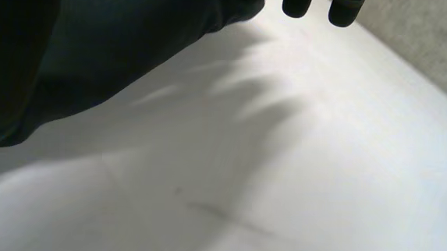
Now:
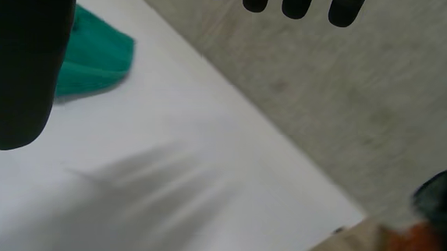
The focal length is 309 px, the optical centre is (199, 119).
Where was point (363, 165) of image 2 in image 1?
out of view
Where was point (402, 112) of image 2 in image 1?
out of view
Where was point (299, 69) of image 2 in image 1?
out of view
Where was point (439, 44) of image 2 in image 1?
out of view
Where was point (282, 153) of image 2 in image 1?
out of view
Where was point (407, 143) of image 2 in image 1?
out of view
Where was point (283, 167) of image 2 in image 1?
out of view
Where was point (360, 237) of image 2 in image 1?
out of view
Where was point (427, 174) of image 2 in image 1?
out of view
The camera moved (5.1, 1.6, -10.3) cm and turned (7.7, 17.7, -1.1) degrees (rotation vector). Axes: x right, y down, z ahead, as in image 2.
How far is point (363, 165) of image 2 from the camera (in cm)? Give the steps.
In image 1: out of view, so can't triangulate
Depth: about 60.7 cm
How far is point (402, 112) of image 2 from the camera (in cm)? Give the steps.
In image 1: out of view, so can't triangulate
Depth: about 56.7 cm
